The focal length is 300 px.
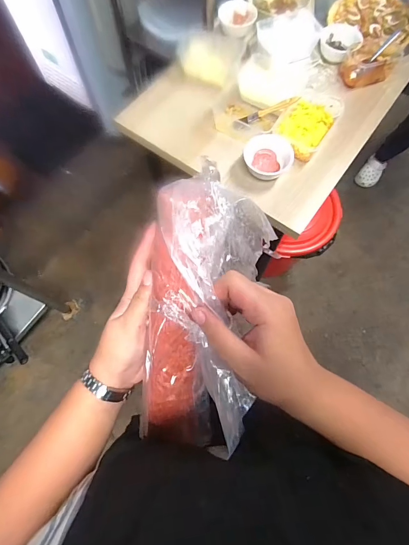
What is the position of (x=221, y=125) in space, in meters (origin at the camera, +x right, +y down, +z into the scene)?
(0.046, -0.397, 0.820)

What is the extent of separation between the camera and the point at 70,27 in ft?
4.065

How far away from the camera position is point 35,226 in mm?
1571

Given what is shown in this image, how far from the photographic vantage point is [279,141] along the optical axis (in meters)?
0.746

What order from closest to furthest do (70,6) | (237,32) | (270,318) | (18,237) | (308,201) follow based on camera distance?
(270,318)
(308,201)
(237,32)
(70,6)
(18,237)

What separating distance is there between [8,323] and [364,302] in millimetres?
1484

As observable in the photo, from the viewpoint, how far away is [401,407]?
4.094 feet

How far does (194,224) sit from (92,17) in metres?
1.429

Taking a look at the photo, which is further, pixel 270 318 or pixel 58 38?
pixel 58 38

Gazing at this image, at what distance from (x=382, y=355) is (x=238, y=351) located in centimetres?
134.3

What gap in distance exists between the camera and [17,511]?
25.7 centimetres

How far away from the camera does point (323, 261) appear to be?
4.672 feet

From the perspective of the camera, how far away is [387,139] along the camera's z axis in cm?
152.2

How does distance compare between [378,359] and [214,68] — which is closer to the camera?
[214,68]

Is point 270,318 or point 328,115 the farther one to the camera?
point 328,115

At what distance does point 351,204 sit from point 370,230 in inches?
6.14

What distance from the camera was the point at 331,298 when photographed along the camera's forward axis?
4.541ft

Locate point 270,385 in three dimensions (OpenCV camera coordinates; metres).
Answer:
(0.053, 0.090, 0.244)

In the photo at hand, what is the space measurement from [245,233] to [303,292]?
1.205 metres

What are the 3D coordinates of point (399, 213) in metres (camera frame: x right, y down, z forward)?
(0.934, -0.283, 1.454)

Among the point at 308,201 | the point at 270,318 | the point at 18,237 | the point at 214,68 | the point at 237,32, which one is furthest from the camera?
the point at 18,237

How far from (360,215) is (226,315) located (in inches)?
56.78

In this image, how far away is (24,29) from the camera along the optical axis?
1536 mm
